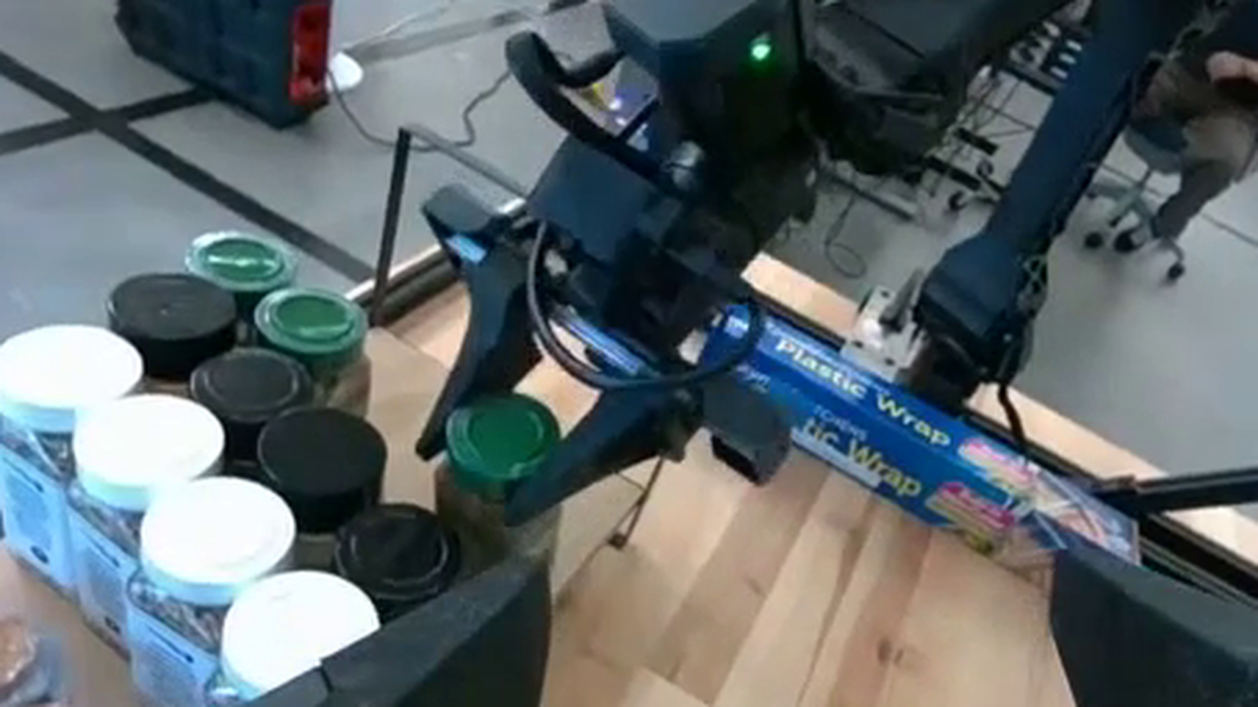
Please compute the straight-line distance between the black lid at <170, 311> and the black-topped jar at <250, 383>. 4.8 centimetres
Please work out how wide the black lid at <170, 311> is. 4.0 centimetres
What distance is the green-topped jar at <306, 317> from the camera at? 38.0 centimetres
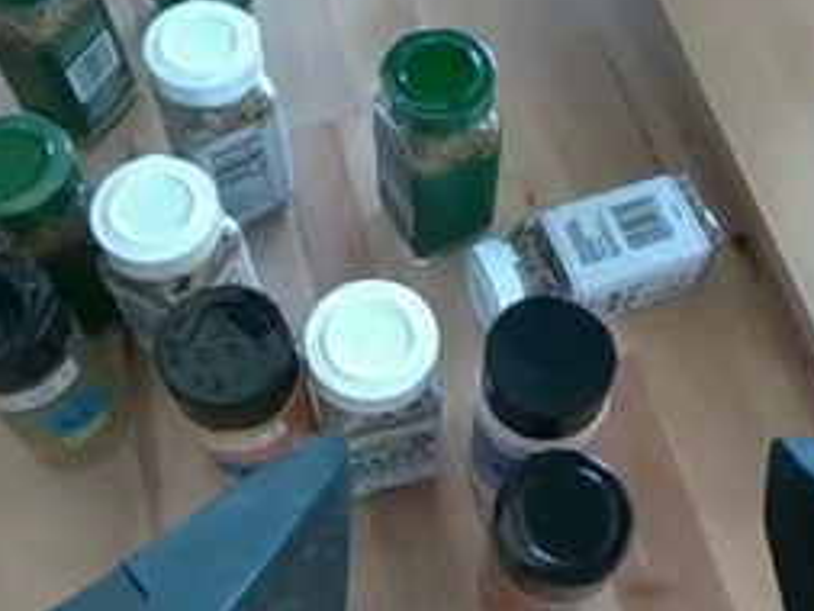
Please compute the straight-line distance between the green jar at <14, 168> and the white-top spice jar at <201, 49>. 8.3 centimetres
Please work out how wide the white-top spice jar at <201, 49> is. 4.4 centimetres
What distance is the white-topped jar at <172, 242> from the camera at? 36.0 centimetres
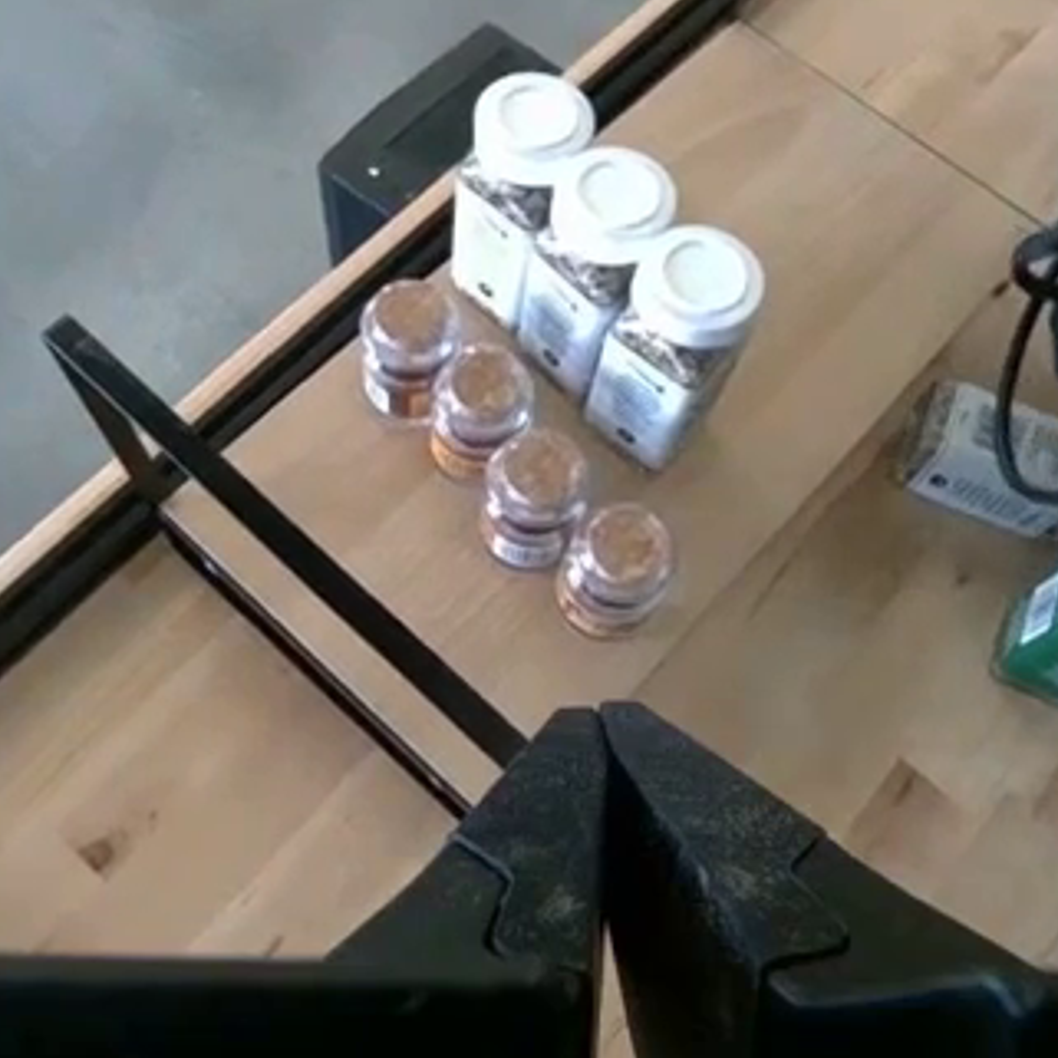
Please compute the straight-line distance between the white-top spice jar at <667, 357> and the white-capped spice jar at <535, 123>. 10.1 centimetres
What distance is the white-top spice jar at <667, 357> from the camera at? 39.2 centimetres
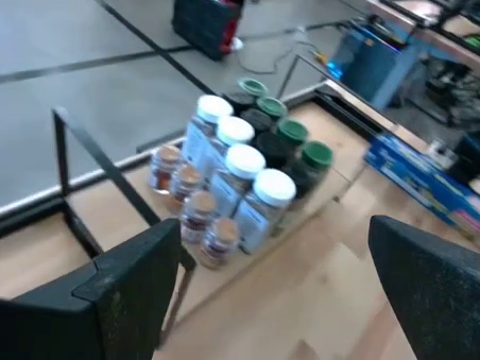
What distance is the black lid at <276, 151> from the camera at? 41.9 centimetres
